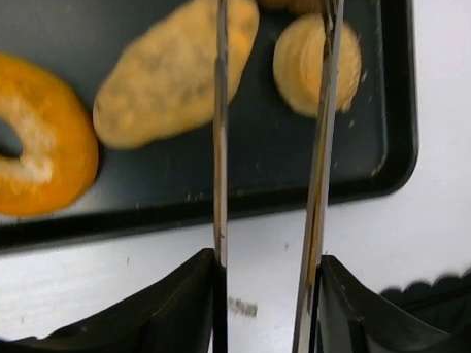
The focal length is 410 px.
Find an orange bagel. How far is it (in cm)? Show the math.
Position in the image: (38, 182)
Edge pixels: (25, 61), (25, 215)
Size in pixels = 215 - 61 = 154 px
Real size ~ 8.4 cm
Depth = focal length * real size / size in pixels = 410 * 8.4 / 154 = 22.4 cm
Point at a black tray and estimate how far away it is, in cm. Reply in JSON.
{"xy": [68, 18], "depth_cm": 24.5}
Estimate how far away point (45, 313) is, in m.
0.265
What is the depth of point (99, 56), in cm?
25.4
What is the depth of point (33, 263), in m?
0.258
